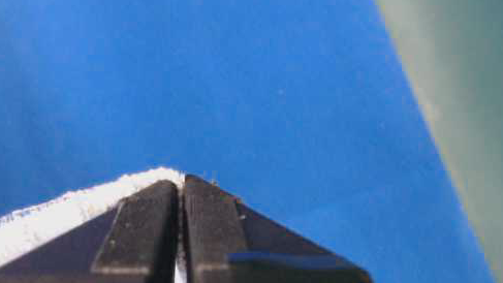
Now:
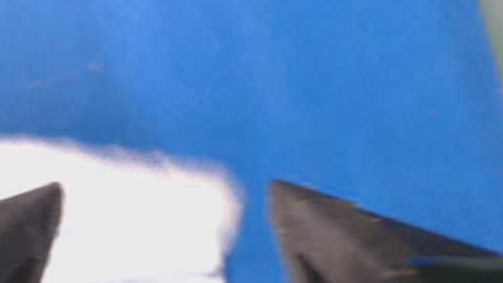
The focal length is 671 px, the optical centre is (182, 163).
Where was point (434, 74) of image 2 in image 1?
out of view
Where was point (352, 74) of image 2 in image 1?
out of view
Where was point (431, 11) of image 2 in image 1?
out of view
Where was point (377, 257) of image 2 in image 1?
on the gripper
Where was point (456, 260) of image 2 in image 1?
on the gripper
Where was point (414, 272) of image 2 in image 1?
on the gripper
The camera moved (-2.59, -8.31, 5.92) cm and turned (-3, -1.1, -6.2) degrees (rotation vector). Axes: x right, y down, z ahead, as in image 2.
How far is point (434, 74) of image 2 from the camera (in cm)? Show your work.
Same point in image 1: out of view, so can't triangulate
Depth ≈ 27.5 cm
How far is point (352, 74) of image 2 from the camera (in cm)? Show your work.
Same point in image 1: out of view, so can't triangulate
Depth ≈ 27.0 cm
